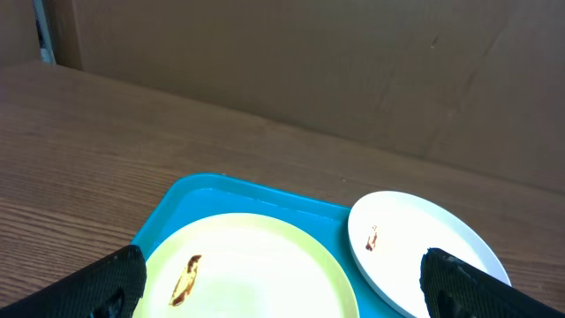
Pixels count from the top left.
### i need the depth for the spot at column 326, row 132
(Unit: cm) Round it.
Around 63 cm

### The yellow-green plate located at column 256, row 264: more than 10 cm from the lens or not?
Yep

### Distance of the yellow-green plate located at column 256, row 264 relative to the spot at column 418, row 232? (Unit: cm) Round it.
Around 23 cm

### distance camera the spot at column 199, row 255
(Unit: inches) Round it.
Around 11 in

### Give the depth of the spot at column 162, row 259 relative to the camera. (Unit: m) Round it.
Around 0.26 m

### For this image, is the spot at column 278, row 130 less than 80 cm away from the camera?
Yep

